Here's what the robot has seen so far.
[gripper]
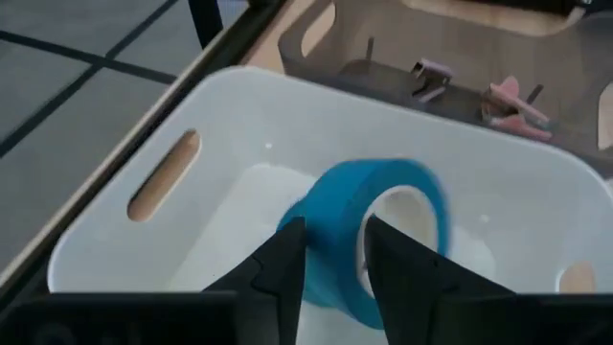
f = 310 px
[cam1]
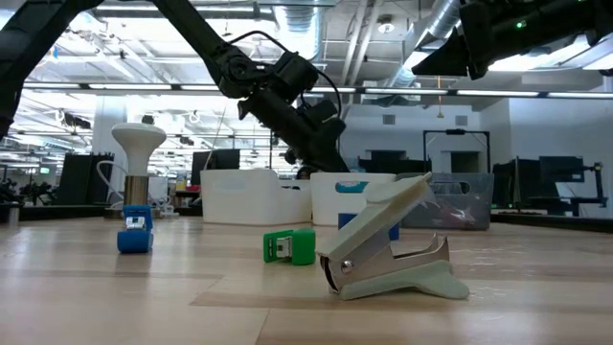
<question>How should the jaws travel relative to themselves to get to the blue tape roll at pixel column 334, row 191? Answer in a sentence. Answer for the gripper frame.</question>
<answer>It needs 0.1 cm to the left, 1.5 cm up and 0.1 cm back.</answer>
